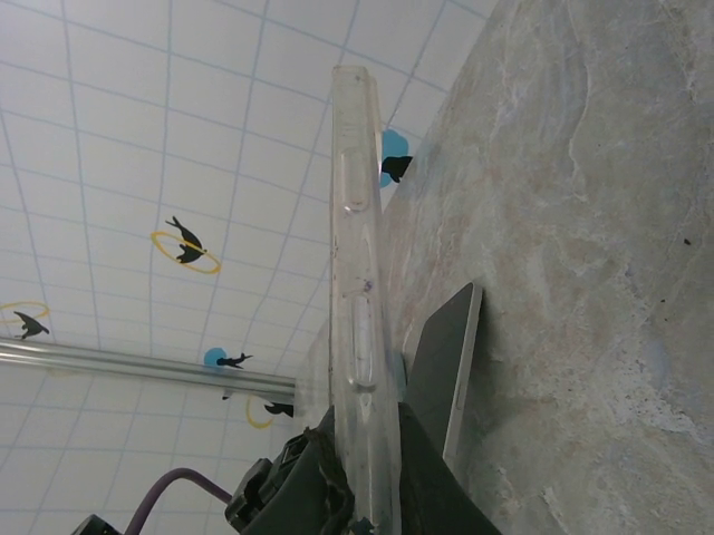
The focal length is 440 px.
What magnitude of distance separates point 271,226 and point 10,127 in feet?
1.020

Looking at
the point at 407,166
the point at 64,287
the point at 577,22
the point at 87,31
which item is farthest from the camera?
the point at 64,287

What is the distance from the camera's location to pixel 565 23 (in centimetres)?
28.4

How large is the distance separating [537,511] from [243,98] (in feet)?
1.476

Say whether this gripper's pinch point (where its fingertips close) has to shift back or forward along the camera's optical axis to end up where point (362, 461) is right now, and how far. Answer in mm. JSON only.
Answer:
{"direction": "back", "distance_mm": 20}

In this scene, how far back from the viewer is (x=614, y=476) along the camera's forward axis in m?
0.185

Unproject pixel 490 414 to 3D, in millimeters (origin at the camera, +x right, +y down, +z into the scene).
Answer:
(81, 92, 274)

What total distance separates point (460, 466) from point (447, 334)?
0.289ft

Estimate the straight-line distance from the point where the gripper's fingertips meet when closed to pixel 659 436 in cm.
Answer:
14.3

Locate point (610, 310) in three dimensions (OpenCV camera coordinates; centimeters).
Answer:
(11.8, 2.0, 20.5)

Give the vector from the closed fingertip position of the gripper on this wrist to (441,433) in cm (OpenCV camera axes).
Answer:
(4.6, 6.5, 16.8)

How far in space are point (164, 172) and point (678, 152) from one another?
517mm

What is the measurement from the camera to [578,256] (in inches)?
9.11

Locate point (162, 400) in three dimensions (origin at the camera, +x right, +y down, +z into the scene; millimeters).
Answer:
(-379, 253, 827)

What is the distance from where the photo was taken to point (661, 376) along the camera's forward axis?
176mm

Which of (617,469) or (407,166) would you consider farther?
(407,166)

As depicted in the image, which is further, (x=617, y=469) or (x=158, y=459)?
(x=158, y=459)

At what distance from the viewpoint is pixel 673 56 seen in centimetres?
20.1

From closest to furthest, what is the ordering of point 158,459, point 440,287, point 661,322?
point 661,322
point 440,287
point 158,459

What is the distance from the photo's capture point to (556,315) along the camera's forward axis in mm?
238

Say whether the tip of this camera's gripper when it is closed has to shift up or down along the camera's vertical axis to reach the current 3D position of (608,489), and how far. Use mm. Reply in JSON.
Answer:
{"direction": "down", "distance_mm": 61}

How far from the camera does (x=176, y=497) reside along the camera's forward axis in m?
0.735

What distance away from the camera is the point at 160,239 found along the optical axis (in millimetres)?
616

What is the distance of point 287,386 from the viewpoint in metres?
0.912

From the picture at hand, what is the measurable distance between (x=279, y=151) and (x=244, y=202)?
94 mm

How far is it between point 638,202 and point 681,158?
0.080 feet

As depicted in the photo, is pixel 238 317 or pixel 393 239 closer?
pixel 393 239
